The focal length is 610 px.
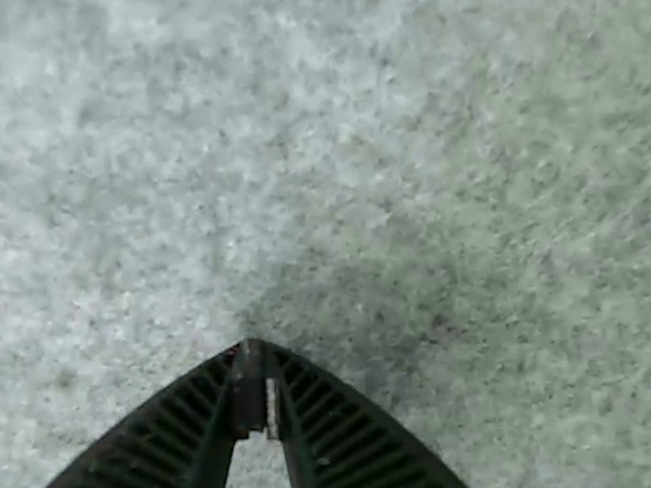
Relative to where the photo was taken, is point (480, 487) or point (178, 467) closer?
point (178, 467)

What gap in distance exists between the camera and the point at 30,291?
0.11 metres

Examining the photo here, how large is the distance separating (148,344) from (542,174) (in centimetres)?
7.7

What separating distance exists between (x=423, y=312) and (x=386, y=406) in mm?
21

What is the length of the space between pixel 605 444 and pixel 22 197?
4.84 inches

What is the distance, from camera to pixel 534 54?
106mm

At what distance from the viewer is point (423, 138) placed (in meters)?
0.11

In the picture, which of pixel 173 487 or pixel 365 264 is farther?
pixel 365 264

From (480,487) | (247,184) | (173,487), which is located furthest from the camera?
(480,487)

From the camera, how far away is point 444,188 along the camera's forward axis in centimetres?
10.9

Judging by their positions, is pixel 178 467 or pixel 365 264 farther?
pixel 365 264

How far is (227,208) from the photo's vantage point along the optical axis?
4.26 inches

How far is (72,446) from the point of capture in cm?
11.9

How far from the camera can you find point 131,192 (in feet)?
0.35

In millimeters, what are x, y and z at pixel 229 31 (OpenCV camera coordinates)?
(-15, -34, 99)

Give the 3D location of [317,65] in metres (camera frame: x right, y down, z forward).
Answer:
(-0.001, -0.030, 0.102)

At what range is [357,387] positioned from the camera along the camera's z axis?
120mm

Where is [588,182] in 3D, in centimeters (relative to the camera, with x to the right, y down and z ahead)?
(4.6, -1.1, 11.1)

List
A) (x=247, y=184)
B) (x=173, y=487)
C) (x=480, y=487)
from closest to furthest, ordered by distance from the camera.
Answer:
1. (x=173, y=487)
2. (x=247, y=184)
3. (x=480, y=487)

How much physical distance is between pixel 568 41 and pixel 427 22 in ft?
0.08

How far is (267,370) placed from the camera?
0.11 meters

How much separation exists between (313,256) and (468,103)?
3.7cm
